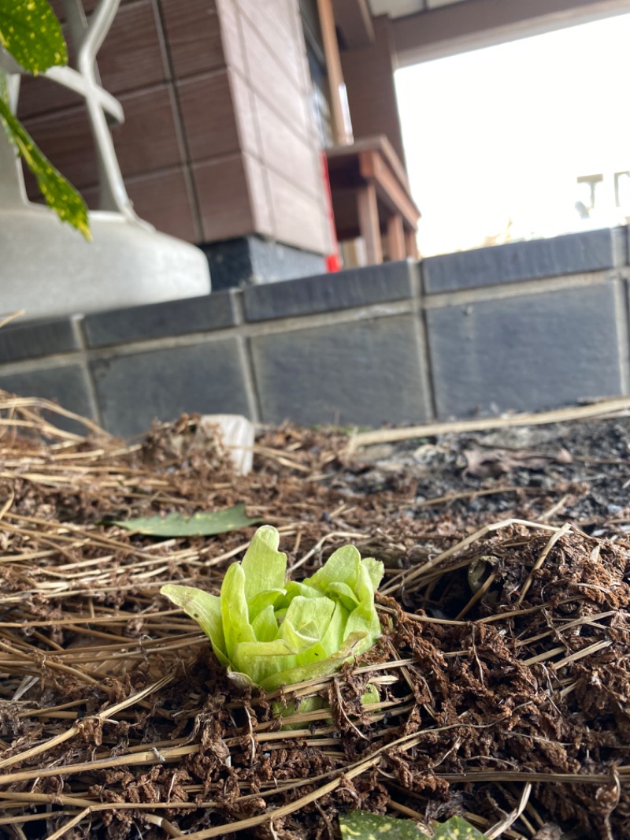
The dark tile block at pixel <524, 352> length? [meters] Return JSON.
Answer: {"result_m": 0.190}
